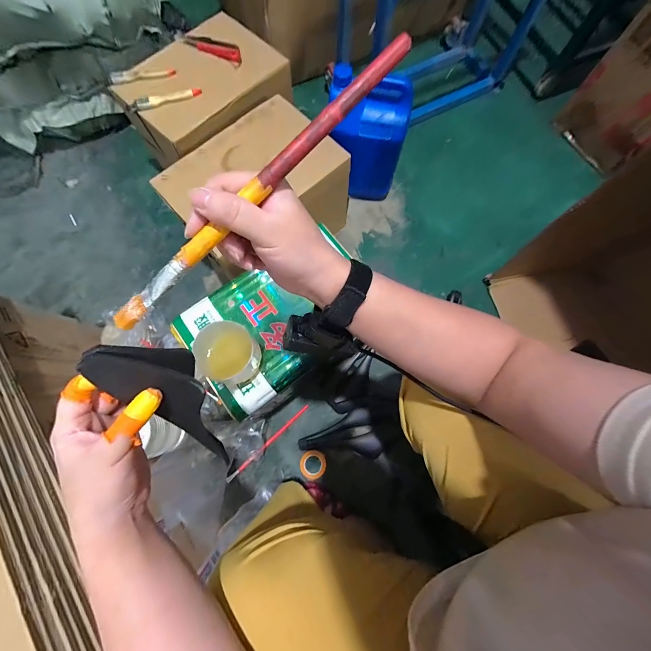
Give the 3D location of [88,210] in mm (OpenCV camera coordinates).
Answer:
(-717, -349, 849)

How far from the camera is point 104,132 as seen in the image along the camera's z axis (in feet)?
2.968

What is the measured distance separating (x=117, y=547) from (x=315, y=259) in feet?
0.914

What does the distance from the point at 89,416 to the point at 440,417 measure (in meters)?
0.367

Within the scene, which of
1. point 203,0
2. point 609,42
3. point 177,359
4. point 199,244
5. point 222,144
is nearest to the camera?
point 199,244

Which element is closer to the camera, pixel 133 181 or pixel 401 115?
pixel 401 115

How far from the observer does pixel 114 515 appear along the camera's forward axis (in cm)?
22.8

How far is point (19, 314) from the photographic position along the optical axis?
1.696 feet

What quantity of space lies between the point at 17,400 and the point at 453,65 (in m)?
1.475

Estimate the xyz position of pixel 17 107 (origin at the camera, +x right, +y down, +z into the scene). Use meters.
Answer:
(-0.860, -0.609, 0.786)

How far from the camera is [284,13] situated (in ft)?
2.570

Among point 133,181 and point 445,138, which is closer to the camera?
point 133,181

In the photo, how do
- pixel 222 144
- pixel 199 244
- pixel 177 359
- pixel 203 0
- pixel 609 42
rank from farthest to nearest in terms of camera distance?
pixel 203 0, pixel 609 42, pixel 222 144, pixel 177 359, pixel 199 244

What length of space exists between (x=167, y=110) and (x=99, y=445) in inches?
27.86

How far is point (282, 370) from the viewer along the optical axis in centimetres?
49.4

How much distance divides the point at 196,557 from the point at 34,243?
3.045ft

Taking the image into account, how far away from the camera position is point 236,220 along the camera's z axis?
18.9 cm

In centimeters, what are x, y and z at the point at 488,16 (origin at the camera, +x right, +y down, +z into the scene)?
(53.1, -100.5, 91.5)

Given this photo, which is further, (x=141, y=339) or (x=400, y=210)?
(x=400, y=210)

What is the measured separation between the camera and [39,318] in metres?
0.562

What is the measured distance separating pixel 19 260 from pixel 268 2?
0.973m

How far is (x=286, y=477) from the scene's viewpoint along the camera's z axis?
66.7cm

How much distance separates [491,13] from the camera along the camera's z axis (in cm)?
90.7
